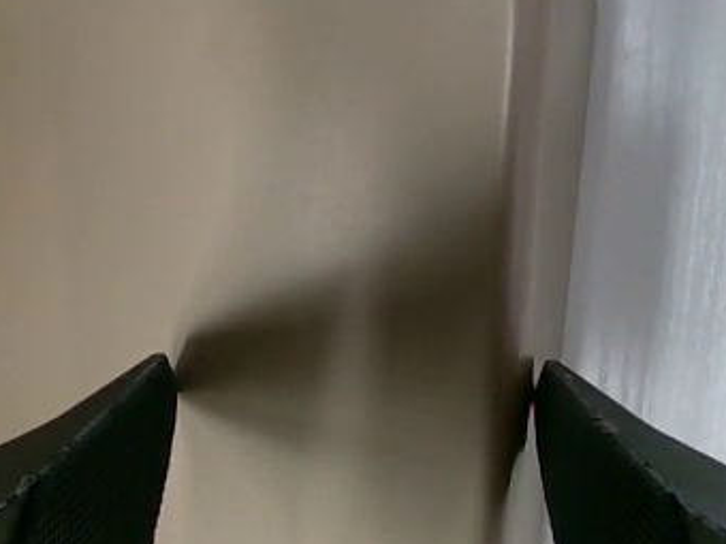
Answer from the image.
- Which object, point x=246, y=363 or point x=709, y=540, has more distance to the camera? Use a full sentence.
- Of the pair point x=246, y=363 and point x=709, y=540, the one farther out is point x=246, y=363.
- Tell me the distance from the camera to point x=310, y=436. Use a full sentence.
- The estimated depth of point x=310, y=436 from the camera is 14.1 centimeters.
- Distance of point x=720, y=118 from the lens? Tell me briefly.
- Measured from the camera, point x=720, y=118 is 16.7 centimeters away.
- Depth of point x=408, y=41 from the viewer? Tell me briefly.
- The camera depth at point x=408, y=41 is 12.0 centimeters.
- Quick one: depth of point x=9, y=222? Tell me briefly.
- The distance between the lens and point x=9, y=222 is 15.5 centimeters.
